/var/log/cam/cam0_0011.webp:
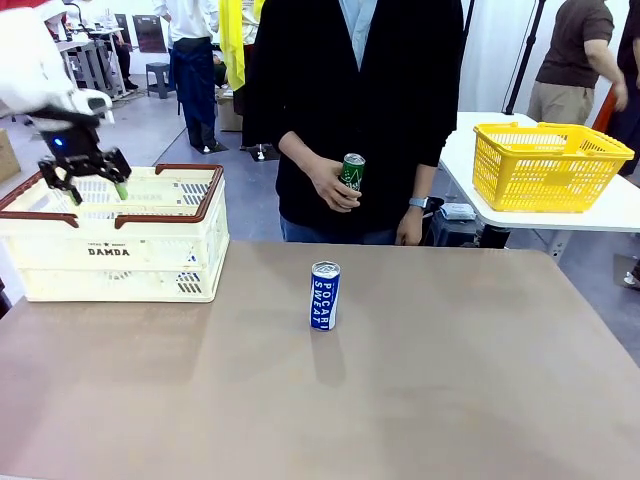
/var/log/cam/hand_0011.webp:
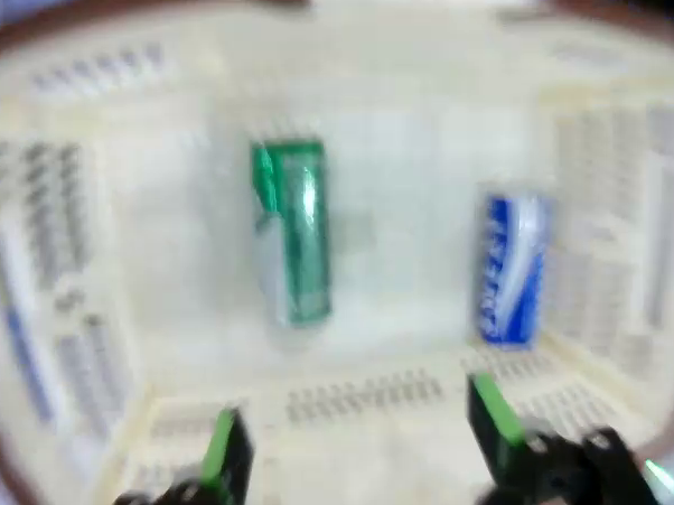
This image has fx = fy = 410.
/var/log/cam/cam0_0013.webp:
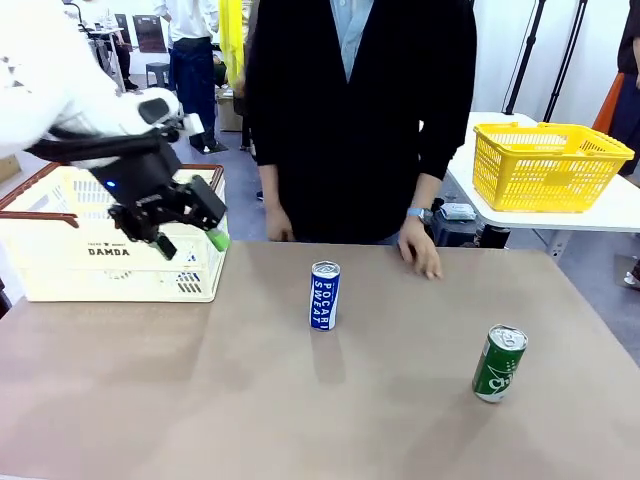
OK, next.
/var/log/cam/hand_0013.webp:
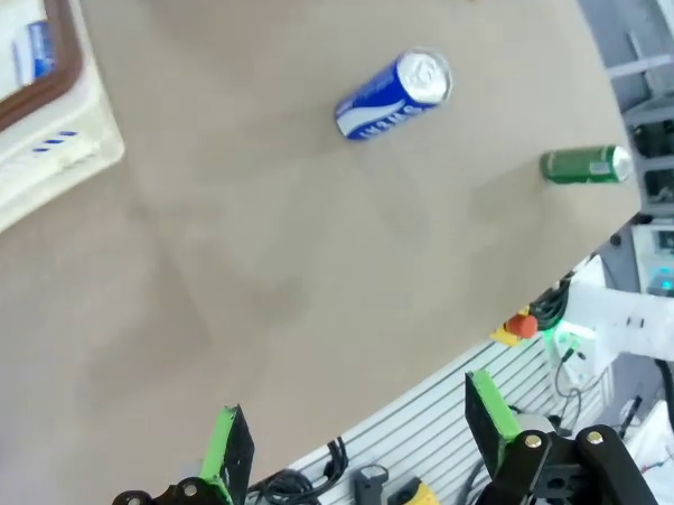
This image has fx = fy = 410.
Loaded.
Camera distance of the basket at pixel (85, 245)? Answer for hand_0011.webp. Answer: 233 mm.
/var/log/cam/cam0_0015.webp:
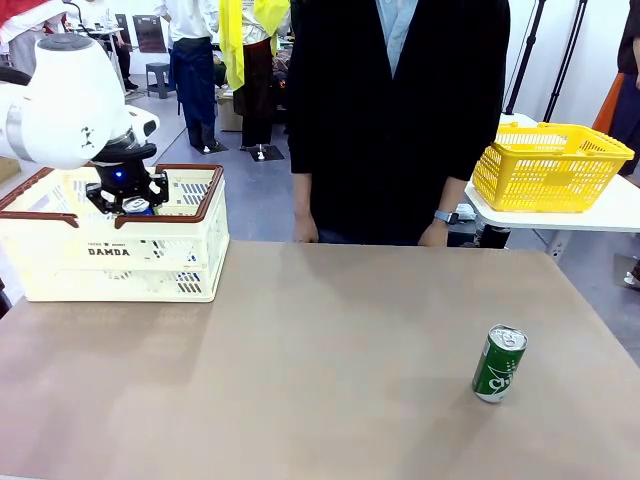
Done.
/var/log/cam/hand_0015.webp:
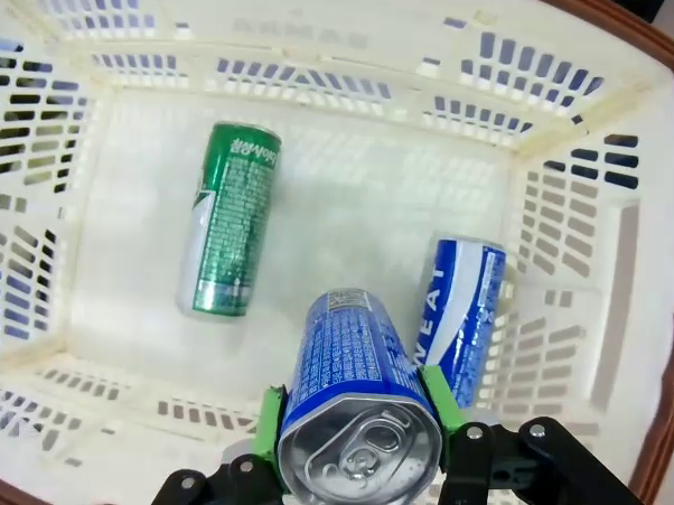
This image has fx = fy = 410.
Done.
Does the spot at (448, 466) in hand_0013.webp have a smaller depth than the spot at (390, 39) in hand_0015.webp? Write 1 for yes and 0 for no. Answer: 0
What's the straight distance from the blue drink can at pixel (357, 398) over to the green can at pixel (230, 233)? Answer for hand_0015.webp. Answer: 182 mm.
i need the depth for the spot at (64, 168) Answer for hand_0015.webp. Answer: 264 mm.
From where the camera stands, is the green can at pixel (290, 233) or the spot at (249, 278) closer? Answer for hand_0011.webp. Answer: The green can at pixel (290, 233).
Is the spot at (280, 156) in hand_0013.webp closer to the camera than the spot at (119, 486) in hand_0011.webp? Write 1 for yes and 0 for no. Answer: 0
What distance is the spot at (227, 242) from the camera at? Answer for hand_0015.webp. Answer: 257 mm.
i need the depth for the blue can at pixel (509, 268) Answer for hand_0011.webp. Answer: 305 mm.
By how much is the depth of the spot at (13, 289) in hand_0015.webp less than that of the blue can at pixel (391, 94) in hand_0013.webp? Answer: 88 mm.
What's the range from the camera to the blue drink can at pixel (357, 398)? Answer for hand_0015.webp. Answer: 99 mm.
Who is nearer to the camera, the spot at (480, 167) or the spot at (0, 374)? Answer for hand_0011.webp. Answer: The spot at (0, 374).
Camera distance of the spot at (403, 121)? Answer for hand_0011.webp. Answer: 309 mm.
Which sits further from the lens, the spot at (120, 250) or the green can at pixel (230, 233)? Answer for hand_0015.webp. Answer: The spot at (120, 250).
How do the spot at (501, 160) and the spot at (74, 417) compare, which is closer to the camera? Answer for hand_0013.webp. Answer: The spot at (74, 417).
